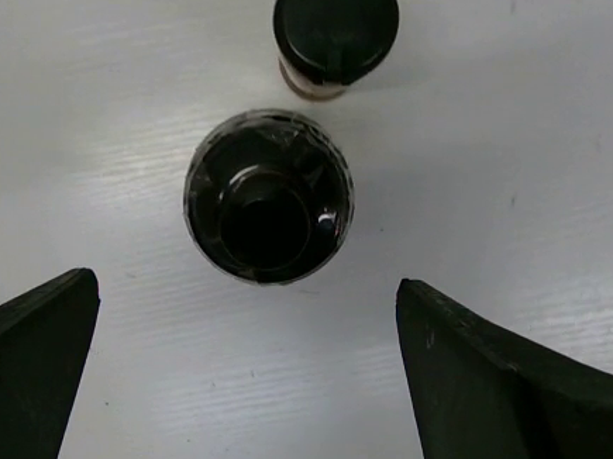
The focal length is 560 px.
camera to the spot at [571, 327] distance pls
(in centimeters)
Maybe 30.7 centimeters.
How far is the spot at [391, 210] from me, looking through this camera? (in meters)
Maybe 0.294 meters.
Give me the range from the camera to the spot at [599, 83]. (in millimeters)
Around 287 millimeters.
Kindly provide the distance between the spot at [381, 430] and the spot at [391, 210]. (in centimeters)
Close to 12.4 centimeters.
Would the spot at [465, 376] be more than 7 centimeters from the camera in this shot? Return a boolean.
true
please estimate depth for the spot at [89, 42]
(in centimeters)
It's roughly 27.5 centimeters from the lens.
